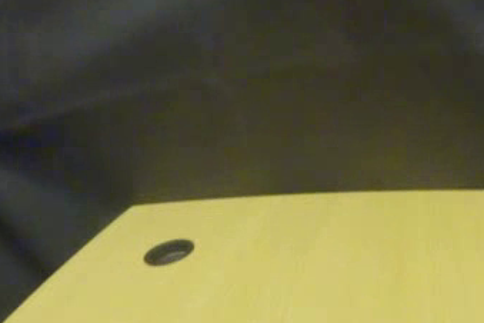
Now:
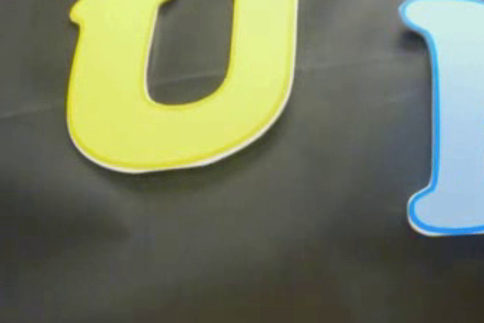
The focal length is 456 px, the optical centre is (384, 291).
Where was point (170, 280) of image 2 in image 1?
out of view
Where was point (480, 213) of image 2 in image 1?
out of view
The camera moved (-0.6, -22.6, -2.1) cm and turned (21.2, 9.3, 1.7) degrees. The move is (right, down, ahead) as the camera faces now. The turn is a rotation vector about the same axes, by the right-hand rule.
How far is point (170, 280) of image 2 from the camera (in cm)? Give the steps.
In image 1: out of view, so can't triangulate
Estimated depth ≈ 50.4 cm
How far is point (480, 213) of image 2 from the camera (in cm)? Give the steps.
In image 1: out of view, so can't triangulate
Estimated depth ≈ 52.4 cm
